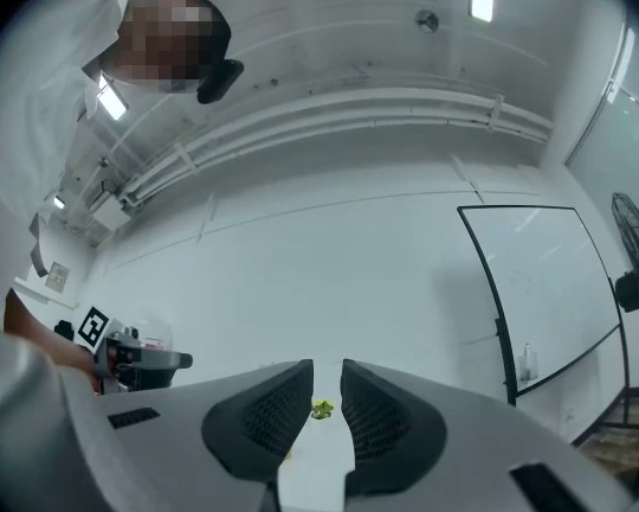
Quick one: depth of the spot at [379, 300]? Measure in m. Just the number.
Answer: 0.94
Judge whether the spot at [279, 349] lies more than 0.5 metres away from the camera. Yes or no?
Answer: Yes
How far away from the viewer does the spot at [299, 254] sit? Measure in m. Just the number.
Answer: 1.21
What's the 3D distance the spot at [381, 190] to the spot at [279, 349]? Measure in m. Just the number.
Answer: 1.36
